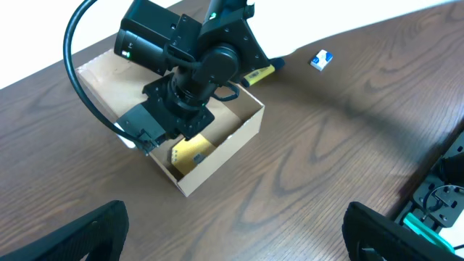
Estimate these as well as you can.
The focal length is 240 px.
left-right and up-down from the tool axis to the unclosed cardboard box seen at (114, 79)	Left: 224 millimeters and down: 35 millimeters.
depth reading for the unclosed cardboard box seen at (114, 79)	442 millimeters.
